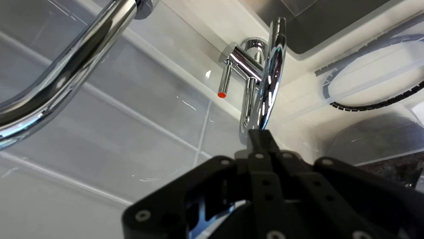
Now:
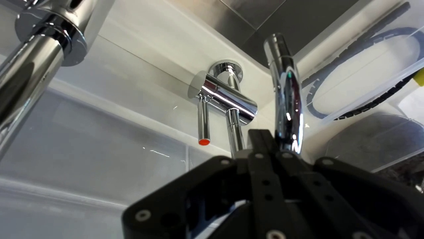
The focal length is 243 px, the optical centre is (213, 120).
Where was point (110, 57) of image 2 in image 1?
[166, 19]
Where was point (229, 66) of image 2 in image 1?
[259, 44]
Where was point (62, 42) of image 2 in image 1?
[137, 1]
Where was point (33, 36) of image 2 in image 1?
out of view
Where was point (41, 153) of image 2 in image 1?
[112, 75]
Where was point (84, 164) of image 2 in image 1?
[136, 90]
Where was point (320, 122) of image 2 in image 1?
[333, 109]
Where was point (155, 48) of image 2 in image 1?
[202, 18]
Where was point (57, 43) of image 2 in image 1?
[134, 2]
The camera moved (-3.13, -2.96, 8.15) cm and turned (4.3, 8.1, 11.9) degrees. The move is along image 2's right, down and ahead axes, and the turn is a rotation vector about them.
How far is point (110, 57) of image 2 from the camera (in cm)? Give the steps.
Same point in image 1: (166, 19)
Lens distortion: small
Corrected for the turn = (166, 19) rotated by (-4.3, -8.1, -11.9) degrees = (112, 51)
Parallax in y = 51 - 57 = -6 px, too small to triangulate
Estimated depth ≈ 30.9 cm
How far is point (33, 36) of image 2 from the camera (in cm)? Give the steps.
Same point in image 1: out of view, so can't triangulate
Estimated depth ≈ 18.6 cm
